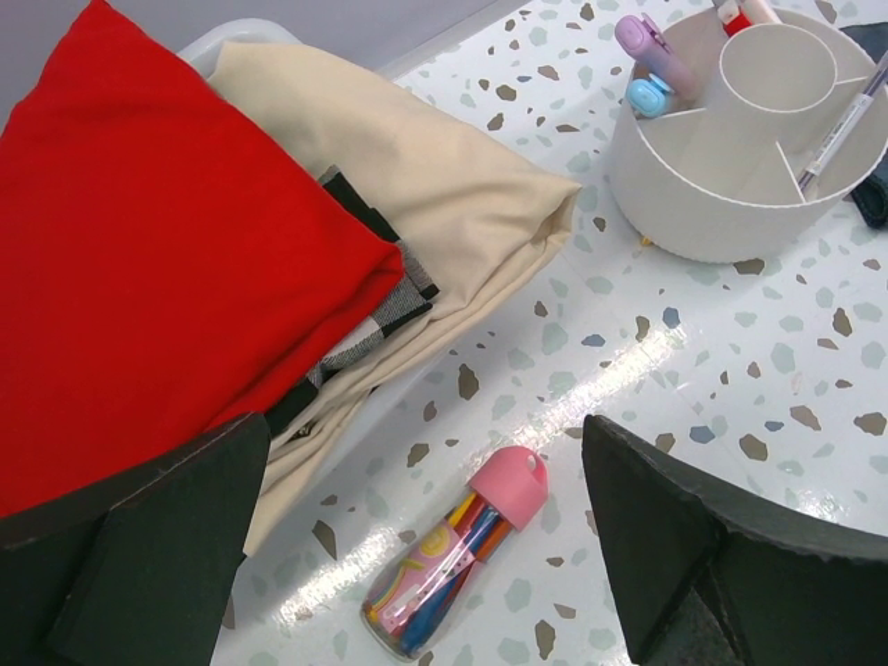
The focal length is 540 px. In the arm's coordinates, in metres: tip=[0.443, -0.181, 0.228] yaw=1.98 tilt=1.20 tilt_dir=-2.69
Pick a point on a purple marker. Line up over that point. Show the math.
Purple marker: at (647, 42)
Going straight down, the gripper lands at: (467, 485)
Gap right in the image ≈ 0.107 m
Gap up in the image ≈ 0.219 m
Image right, in the arm's axes = (cos(yaw), sin(yaw)) = (cos(1.98), sin(1.98)) = (-0.398, 0.917)
Image up, in the arm's axes = (-sin(yaw), cos(yaw)) = (-0.917, -0.398)
Move = gap right · image right + gap up · image up = 0.107 · (-0.398, 0.917) + 0.219 · (-0.917, -0.398) = (-0.243, 0.011) m
New position = tip + move = (0.443, -0.181) + (-0.243, 0.011) = (0.200, -0.170) m
Length of the move = √((-0.243)² + 0.011²) = 0.243 m
Lined up to begin with (within 0.02 m)? 0.243 ≥ 0.02, so no
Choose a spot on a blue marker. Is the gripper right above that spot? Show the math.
Blue marker: at (647, 95)
Going straight down, the gripper lands at: (467, 485)
Gap right in the image ≈ 0.109 m
Gap up in the image ≈ 0.200 m
Image right, in the arm's axes = (cos(yaw), sin(yaw)) = (cos(1.98), sin(1.98)) = (-0.398, 0.917)
Image up, in the arm's axes = (-sin(yaw), cos(yaw)) = (-0.917, -0.398)
Move = gap right · image right + gap up · image up = 0.109 · (-0.398, 0.917) + 0.200 · (-0.917, -0.398) = (-0.227, 0.020) m
New position = tip + move = (0.443, -0.181) + (-0.227, 0.020) = (0.216, -0.161) m
Length of the move = √((-0.227)² + 0.020²) = 0.228 m
Lined up (within 0.02 m)? 0.228 ≥ 0.02, so no
